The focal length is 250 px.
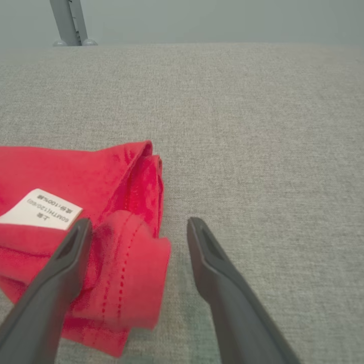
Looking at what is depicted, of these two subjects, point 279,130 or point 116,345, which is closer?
point 116,345

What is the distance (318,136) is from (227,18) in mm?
463

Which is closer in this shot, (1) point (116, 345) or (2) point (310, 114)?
(1) point (116, 345)

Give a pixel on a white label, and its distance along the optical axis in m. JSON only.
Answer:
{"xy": [39, 210], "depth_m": 0.111}

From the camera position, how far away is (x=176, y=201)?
14.7 cm

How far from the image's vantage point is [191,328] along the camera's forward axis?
10.8 centimetres

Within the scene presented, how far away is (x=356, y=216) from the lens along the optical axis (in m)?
0.156

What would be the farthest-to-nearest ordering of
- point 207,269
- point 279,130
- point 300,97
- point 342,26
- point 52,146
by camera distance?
point 342,26 → point 300,97 → point 279,130 → point 52,146 → point 207,269

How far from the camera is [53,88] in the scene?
21.1cm

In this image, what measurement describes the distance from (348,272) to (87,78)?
0.779ft

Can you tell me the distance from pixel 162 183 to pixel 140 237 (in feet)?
0.179

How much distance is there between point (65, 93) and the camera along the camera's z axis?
206 millimetres

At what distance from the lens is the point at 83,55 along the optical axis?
0.264 metres

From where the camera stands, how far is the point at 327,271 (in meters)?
0.133

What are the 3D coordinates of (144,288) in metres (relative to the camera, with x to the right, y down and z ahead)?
(-0.013, 0.037, 0.084)

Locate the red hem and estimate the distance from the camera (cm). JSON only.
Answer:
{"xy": [135, 263], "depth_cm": 8.6}

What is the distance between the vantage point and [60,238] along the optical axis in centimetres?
10.2

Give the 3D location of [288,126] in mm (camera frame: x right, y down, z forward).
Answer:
(75, -39, 201)
